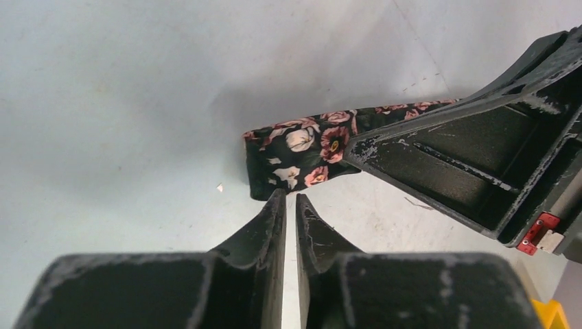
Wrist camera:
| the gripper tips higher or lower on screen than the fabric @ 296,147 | lower |
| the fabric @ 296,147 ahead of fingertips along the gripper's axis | 2.3 cm |
